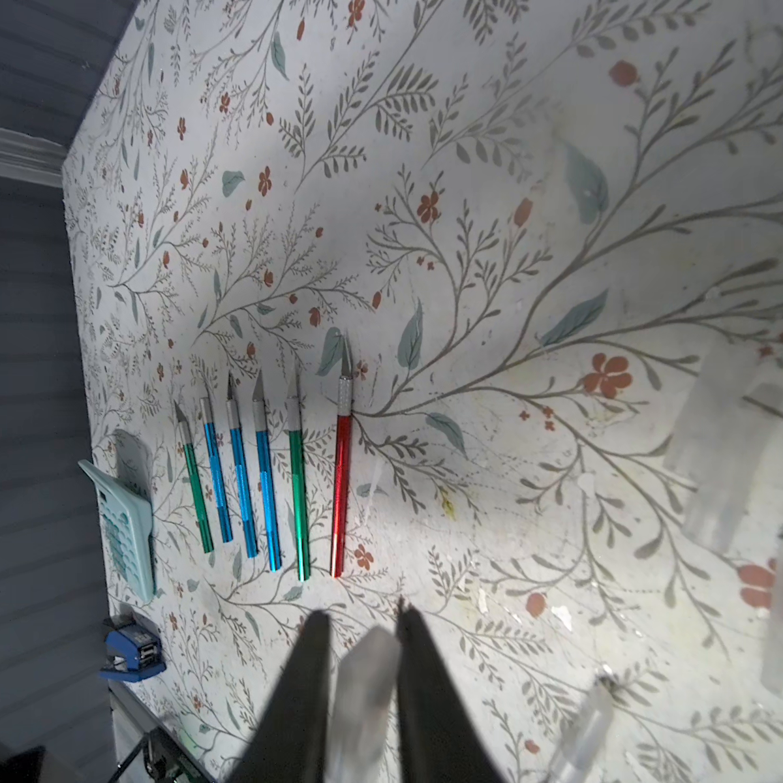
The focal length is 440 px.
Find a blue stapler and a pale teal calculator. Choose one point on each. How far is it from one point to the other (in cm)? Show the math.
Blue stapler: pixel (134, 653), depth ≈ 48.7 cm
Pale teal calculator: pixel (124, 522), depth ≈ 47.6 cm
Offset across the image ≈ 13.9 cm
Depth offset = 48.7 - 47.6 = 1.1 cm
Straight-line distance = √(offset across the image² + depth offset²) = √(13.9² + 1.1²) = 13.9 cm
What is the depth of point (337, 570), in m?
0.267
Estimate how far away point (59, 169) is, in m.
0.687
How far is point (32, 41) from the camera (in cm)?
50.3
